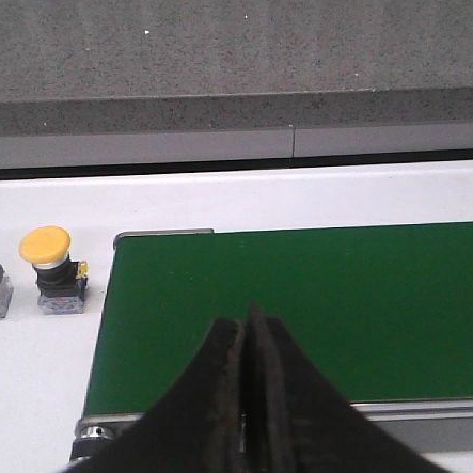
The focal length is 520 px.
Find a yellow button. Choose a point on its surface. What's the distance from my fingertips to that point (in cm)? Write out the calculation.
Where the fingertips would meet: at (242, 383), depth ≈ 11.6 cm
Yellow button: at (45, 245), depth ≈ 40.4 cm
Ahead = object depth − fingertip depth = 40.4 − 11.6 = 28.8 cm
Right of the fingertips ≈ -15.2 cm
Down from the fingertips ≈ -2.4 cm
Total distance = √(ahead² + right² + down²) = √(28.8² + (-15.2)² + (-2.4)²) = 32.7 cm
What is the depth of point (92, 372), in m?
0.333
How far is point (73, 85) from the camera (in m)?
0.537
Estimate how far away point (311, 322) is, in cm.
35.6
